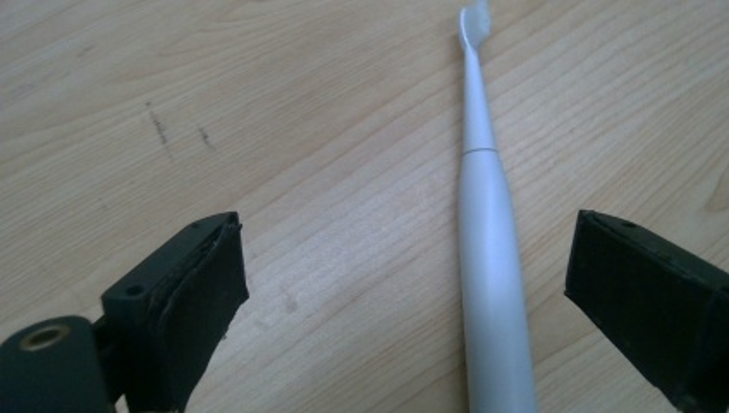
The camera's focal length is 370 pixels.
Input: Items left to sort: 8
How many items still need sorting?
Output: 8 items
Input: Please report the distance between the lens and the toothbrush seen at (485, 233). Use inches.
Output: About 6.2 inches.
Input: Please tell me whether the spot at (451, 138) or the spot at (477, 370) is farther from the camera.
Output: The spot at (451, 138).
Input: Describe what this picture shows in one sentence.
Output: A white toothbrush with a thick handle lies on a light wood-grain surface, with black gripper parts at the edges of the view.
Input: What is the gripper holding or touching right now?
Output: The gripper isn't holding or touching anything.
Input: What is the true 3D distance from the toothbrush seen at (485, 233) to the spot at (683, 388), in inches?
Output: About 3.7 inches.
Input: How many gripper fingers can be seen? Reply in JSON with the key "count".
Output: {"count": 2}
